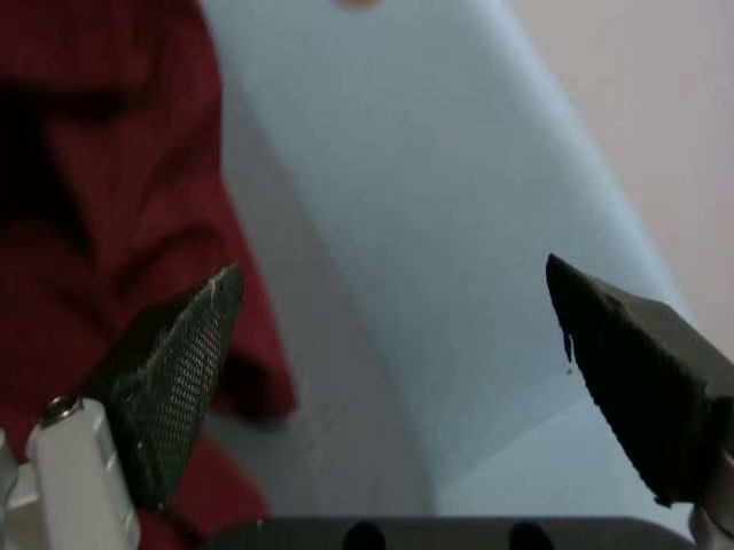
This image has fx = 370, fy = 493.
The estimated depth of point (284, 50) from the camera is sixty-two centimetres.
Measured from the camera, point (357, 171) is fifty-eight centimetres away.
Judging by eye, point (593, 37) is fifty-eight centimetres from the camera.
